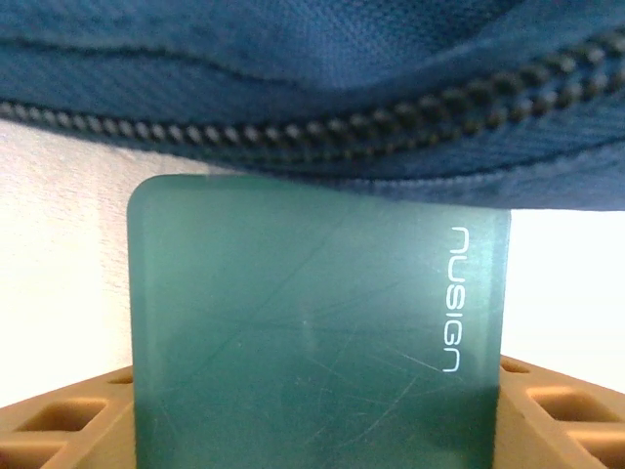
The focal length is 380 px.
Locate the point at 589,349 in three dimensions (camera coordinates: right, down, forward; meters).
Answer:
(0.071, 0.030, 0.095)

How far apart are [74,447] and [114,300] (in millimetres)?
43

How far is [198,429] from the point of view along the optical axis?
0.07 meters

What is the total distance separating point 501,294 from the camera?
0.213ft

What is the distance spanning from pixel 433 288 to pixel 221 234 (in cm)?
3.7

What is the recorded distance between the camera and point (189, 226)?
0.06 m

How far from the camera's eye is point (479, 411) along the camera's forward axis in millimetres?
67

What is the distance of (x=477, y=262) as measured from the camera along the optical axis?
0.06 m

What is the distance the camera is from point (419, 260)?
0.209 feet

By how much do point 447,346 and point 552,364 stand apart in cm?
5.2

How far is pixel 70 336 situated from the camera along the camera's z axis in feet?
0.32

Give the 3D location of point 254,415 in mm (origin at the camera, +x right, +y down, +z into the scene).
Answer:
(-9, 32, 66)

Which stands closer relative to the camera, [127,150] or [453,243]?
[453,243]

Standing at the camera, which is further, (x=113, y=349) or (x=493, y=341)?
(x=113, y=349)

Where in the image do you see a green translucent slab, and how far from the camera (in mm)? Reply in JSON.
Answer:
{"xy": [312, 332], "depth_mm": 65}

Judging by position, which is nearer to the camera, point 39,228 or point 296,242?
point 296,242

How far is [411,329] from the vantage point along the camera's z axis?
0.212 feet
